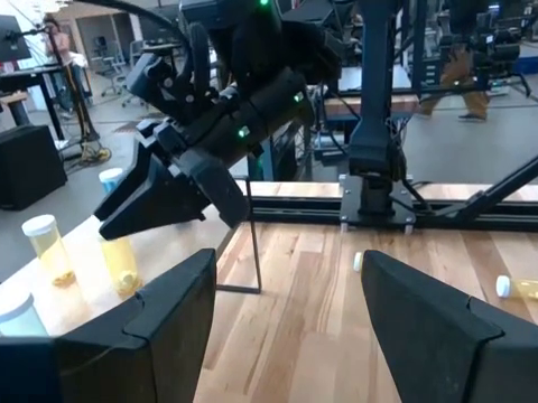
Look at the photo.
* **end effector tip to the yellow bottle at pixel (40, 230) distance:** 29.0 cm
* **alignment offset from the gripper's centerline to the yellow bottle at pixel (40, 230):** left 20.5 cm; down 7.3 cm
